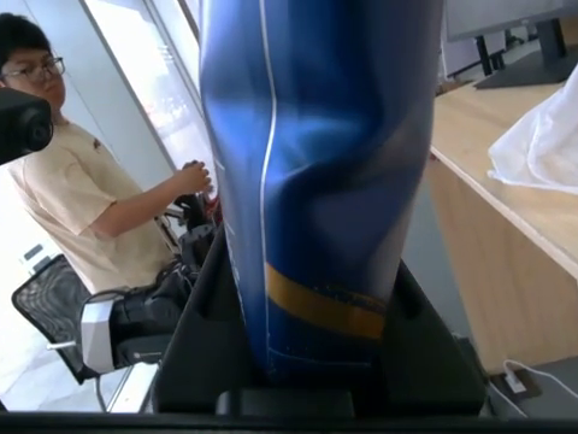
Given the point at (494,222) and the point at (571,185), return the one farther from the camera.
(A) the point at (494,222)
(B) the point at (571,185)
A
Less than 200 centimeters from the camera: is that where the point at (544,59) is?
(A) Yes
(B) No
A
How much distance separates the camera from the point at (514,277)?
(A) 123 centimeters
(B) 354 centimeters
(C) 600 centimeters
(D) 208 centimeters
A
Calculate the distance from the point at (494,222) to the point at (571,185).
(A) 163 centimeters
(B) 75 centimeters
B
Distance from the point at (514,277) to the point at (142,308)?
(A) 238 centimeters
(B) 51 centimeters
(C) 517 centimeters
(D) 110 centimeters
D
